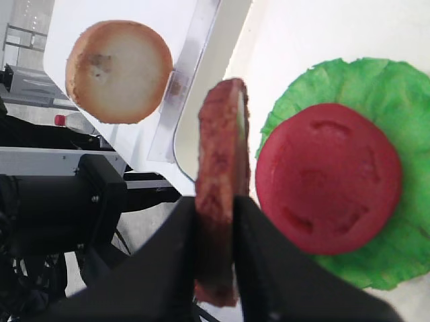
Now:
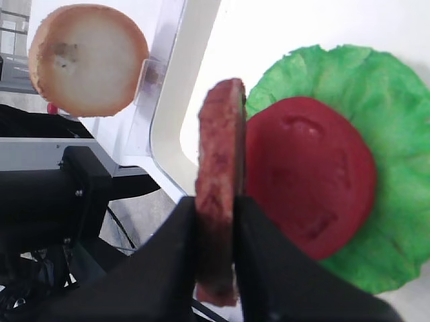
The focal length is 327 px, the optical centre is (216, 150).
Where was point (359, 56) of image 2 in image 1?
[378, 66]
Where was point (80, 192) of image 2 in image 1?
[97, 197]
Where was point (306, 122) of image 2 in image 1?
[332, 125]
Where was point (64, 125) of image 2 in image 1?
[69, 138]
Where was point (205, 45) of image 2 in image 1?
[228, 60]
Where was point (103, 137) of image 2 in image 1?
[121, 145]
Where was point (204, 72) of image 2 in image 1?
hidden
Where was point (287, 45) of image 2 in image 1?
[308, 60]
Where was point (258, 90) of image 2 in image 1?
[283, 101]
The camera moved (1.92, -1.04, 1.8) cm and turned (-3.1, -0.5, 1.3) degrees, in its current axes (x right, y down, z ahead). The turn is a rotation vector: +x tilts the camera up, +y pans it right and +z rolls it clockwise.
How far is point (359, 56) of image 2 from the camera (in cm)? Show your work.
Same point in image 1: (378, 66)
Lens distortion: small
With the camera's turn undone = (378, 66) rotated by (3.1, 0.5, -1.3) degrees = (382, 43)
Disparity in x = 382 − 359 = 23 px
Pixels from centre = 382 − 216 = 166 px
Depth = (focal length × move right − pixels from centre × move ahead) / disparity = (327 × 1.92 − 166 × 1.8) / 23 = (627.84 − 298.8) / 23 = 329.04 / 23 = 14.3 cm
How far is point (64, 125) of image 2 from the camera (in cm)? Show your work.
Same point in image 1: (69, 138)
Lens distortion: small
With the camera's turn undone = (69, 138) rotated by (3.1, 0.5, -1.3) degrees = (72, 124)
Disparity in x = 72 − 64 = 8 px, too small to triangulate
Depth by eye ≈ 141.3 cm
